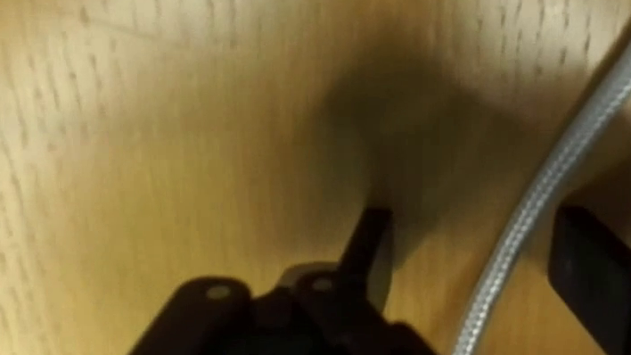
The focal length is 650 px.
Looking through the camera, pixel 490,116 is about 6.0 in away.
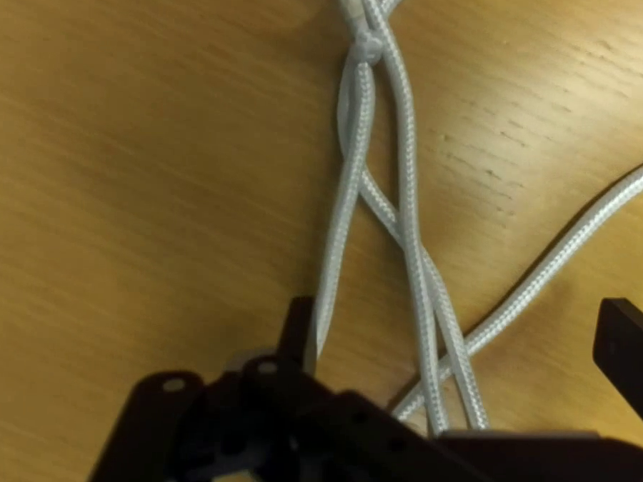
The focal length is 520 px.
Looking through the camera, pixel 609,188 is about 6.9 in away.
